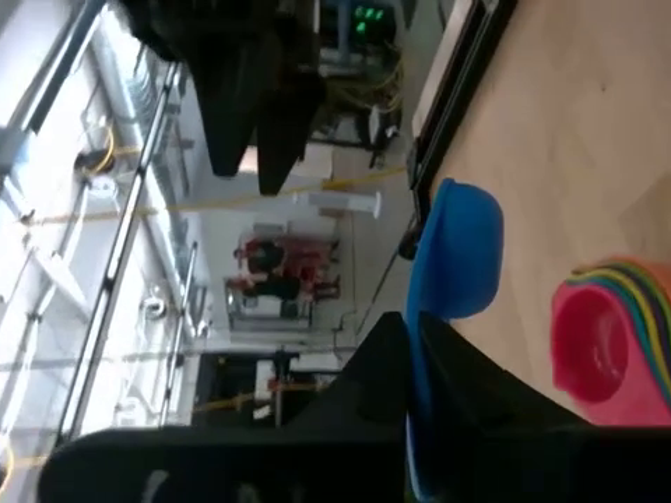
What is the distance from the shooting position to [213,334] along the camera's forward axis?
4.726 meters

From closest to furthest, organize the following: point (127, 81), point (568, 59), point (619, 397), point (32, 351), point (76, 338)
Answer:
1. point (619, 397)
2. point (568, 59)
3. point (32, 351)
4. point (76, 338)
5. point (127, 81)

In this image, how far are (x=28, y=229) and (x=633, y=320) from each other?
4.118 meters

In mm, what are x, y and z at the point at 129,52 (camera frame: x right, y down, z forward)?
(-2009, -1950, 4566)

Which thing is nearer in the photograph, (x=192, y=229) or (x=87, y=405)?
(x=87, y=405)

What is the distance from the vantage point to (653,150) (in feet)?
0.867

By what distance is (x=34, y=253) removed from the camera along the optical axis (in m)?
3.607

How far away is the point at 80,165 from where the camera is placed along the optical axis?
4.467m

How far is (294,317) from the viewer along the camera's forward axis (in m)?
4.794

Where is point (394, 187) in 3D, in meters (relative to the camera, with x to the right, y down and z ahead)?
(0.541, -0.572, 4.061)

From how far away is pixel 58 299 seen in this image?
3.970 meters

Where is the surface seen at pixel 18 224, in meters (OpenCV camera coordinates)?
(-2.259, -0.194, 3.379)

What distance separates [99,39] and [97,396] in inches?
127.69

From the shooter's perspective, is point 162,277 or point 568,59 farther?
point 162,277

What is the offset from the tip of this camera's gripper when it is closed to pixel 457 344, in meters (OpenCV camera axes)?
(0.005, -0.003, -0.026)

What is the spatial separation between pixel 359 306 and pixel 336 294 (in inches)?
11.47

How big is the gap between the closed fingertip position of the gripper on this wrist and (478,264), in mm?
30

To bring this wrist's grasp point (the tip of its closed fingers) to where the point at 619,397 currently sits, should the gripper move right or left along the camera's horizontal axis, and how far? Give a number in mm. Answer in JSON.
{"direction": "right", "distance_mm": 110}

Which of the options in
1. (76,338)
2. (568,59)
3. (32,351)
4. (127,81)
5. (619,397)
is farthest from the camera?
(127,81)

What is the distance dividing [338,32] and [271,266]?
7.955ft

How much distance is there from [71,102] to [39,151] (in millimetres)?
857

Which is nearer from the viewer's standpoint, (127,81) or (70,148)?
(70,148)

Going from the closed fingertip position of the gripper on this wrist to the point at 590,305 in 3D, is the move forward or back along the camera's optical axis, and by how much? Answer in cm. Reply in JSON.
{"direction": "forward", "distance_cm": 11.6}

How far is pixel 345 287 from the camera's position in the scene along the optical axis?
191.94 inches

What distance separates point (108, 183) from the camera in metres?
4.644

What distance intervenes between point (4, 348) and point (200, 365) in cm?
169.0

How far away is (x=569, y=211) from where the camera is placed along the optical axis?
34.3cm
